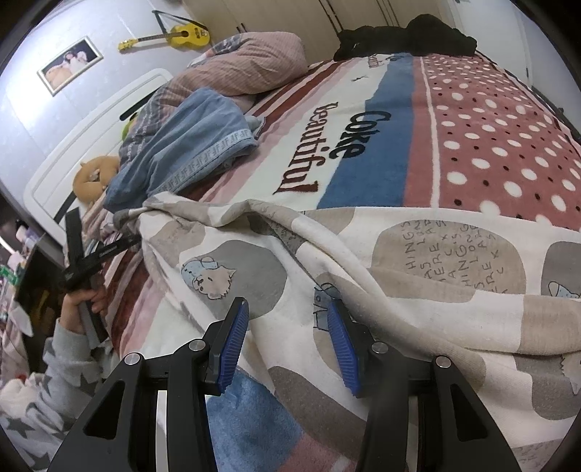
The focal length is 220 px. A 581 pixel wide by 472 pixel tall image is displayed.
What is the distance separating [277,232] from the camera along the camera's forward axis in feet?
0.58

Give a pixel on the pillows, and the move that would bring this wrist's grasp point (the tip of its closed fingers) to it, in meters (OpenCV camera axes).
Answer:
(251, 65), offset (-0.126, -0.694, 0.479)

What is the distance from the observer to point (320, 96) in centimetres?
44.5

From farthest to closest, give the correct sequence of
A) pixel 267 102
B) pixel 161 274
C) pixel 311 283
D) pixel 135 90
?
pixel 135 90
pixel 267 102
pixel 161 274
pixel 311 283

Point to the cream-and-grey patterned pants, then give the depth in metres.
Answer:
(418, 261), 0.127 metres

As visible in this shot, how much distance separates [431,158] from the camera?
177mm

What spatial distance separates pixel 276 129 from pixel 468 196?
378 mm

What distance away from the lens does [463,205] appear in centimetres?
13.3

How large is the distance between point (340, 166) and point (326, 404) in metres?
0.23

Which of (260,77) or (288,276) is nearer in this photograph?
(288,276)

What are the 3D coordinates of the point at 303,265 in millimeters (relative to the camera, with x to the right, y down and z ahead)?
(12, 13, 148)

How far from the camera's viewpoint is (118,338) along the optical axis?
10.23 inches

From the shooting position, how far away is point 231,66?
0.58 meters

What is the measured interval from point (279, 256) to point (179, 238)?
146 millimetres

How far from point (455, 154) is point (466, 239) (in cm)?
11.2

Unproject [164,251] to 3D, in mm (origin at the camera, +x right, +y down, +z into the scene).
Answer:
(-145, 5, 241)

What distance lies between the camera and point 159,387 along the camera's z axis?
6.2 cm

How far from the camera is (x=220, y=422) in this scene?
125 millimetres

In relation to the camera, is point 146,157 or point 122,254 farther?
point 122,254
